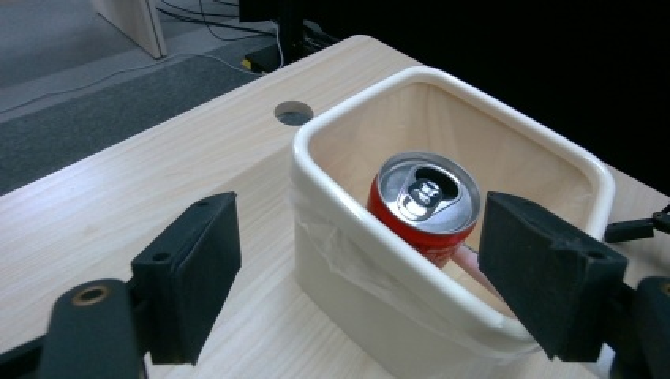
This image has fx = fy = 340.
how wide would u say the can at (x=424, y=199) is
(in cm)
5.5 cm

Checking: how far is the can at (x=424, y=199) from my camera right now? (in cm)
17.1 cm

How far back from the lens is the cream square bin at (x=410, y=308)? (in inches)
6.8 in

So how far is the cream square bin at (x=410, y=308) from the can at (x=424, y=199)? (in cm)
5.6 cm

